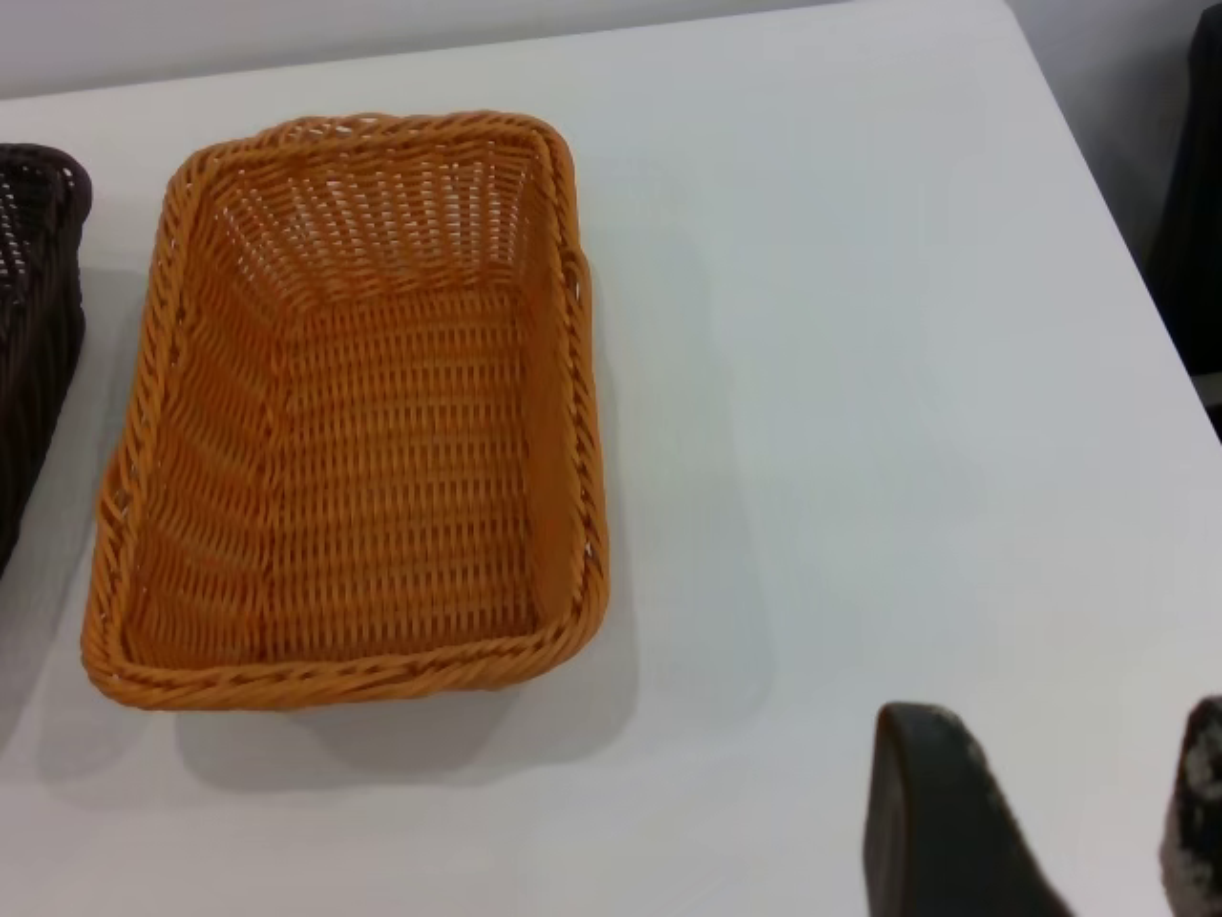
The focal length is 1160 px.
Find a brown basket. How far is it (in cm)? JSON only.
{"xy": [365, 438], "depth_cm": 56.4}
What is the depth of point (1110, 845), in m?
0.445
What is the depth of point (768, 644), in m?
0.498
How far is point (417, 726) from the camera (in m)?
0.487
